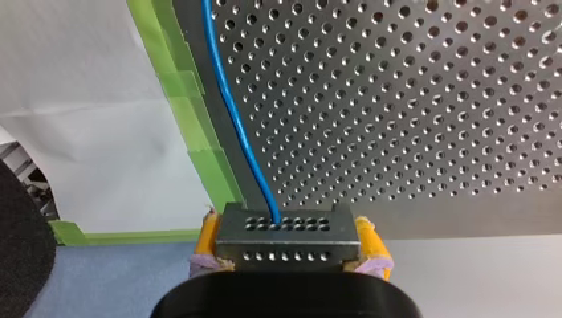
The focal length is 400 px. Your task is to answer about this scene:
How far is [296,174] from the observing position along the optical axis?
1.423 feet

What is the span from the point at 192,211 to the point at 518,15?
1.317 feet

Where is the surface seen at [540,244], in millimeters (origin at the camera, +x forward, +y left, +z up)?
(436, -281, -81)

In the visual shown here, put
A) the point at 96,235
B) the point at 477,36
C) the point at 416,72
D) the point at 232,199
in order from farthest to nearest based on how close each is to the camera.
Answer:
1. the point at 96,235
2. the point at 232,199
3. the point at 416,72
4. the point at 477,36

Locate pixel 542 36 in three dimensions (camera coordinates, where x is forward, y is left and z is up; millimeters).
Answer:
(299, -195, 100)

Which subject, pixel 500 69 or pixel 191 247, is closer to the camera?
pixel 500 69

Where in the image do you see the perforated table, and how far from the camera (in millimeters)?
(410, 100), 352 millimeters

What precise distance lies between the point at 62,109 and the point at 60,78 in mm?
44

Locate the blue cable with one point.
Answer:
[232, 113]

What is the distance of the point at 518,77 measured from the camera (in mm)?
322

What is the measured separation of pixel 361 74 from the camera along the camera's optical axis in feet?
1.135

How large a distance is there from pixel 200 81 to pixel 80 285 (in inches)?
19.83

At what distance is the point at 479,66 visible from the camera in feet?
1.057

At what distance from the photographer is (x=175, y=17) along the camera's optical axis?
1.137 ft

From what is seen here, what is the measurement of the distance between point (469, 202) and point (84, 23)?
0.416 meters

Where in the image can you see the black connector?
[285, 249]

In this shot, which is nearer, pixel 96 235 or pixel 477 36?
pixel 477 36

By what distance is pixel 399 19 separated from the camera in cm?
31.1

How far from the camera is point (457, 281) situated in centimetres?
53.8

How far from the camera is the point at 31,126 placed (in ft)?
1.659
